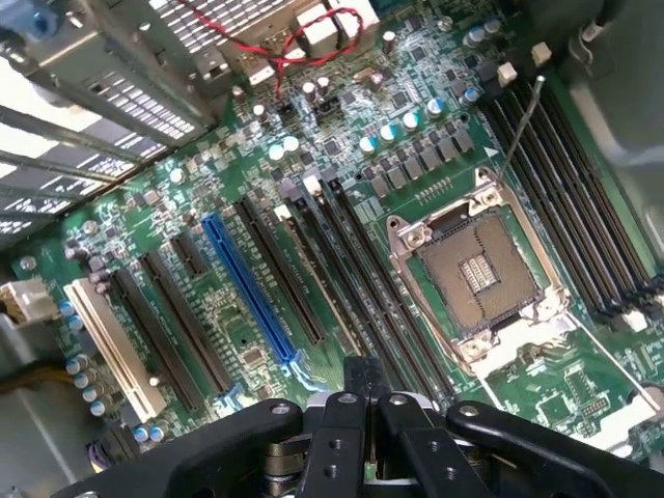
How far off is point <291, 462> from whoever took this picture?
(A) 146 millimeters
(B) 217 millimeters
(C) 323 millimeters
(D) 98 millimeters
D
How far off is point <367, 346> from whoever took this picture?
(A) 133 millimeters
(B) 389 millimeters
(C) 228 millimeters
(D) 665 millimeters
C
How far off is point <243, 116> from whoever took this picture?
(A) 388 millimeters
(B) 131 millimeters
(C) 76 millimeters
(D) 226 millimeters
D
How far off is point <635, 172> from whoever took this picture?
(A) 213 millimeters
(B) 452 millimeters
A
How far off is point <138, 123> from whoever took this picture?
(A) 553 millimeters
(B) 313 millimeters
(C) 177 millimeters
C
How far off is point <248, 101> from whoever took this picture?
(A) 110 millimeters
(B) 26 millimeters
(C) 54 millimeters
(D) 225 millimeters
D
